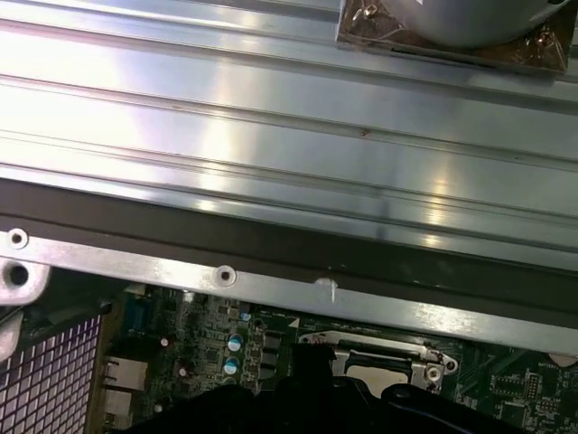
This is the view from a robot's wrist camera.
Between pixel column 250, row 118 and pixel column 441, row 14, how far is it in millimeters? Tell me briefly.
About 142 mm, straight-line.
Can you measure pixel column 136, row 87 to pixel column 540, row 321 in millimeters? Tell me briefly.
263 mm
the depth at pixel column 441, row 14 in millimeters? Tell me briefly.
The depth is 229 mm.
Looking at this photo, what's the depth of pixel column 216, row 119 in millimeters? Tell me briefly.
Estimated at 251 mm.
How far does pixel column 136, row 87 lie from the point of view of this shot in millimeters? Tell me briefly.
Approximately 250 mm.
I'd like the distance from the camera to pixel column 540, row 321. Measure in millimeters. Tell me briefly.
Its depth is about 81 mm.
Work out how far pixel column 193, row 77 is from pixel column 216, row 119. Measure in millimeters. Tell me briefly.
I'd say 33 mm.
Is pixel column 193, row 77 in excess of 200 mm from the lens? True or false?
True
